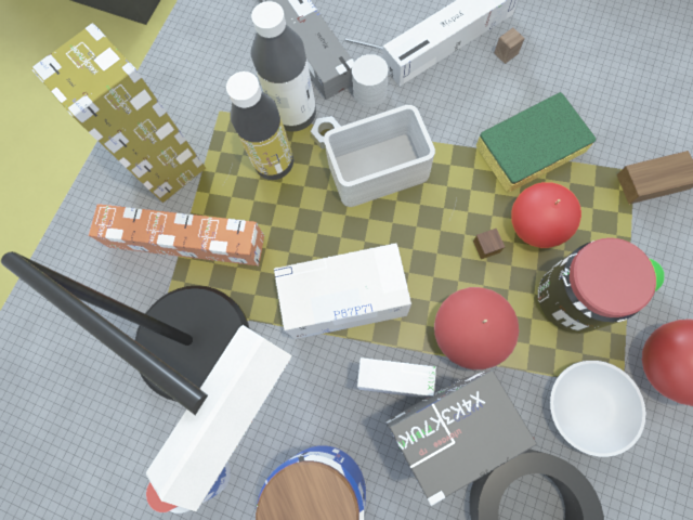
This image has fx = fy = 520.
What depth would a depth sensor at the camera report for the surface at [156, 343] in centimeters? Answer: approximately 56.5 centimeters
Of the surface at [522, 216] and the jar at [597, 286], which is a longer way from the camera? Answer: the surface at [522, 216]
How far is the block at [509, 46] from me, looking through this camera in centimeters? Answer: approximately 62.6 centimeters
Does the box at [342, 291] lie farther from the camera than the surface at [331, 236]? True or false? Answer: false
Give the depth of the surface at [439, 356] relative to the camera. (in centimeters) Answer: approximately 56.3 centimeters
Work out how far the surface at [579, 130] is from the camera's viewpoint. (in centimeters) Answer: approximately 59.3 centimeters
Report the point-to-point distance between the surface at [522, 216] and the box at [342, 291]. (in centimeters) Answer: approximately 20.7 centimeters
